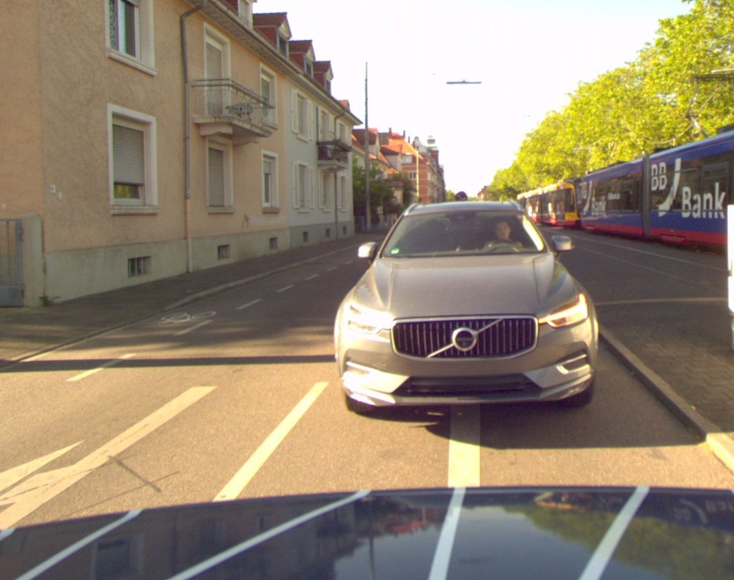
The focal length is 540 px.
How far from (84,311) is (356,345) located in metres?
8.40

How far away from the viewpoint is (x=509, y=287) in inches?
160

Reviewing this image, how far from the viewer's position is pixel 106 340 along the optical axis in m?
8.82

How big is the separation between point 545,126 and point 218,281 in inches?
2577

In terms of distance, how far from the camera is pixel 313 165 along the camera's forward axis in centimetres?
2615

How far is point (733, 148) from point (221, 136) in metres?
13.4

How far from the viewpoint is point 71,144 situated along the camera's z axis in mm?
10863

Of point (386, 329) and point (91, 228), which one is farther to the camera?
point (91, 228)

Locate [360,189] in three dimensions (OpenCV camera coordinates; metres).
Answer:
(-0.13, -7.28, 38.75)

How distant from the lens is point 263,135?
676 inches

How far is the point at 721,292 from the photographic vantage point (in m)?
8.52

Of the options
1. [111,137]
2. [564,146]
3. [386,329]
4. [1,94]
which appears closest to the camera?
[386,329]

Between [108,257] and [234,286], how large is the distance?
2581 mm

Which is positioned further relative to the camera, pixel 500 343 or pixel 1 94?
pixel 1 94

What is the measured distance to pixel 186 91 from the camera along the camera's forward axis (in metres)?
14.5

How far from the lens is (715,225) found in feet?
42.0

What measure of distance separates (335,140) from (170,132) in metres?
16.4

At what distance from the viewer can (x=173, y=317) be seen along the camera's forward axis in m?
10.4

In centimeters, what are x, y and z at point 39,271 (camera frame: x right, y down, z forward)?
(-539, -42, 1036)

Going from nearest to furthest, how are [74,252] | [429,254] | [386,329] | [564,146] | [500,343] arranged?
[500,343]
[386,329]
[429,254]
[74,252]
[564,146]

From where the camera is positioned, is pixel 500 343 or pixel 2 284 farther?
pixel 2 284

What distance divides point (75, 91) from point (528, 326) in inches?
418

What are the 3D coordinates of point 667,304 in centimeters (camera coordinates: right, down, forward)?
(465, 26, 774)
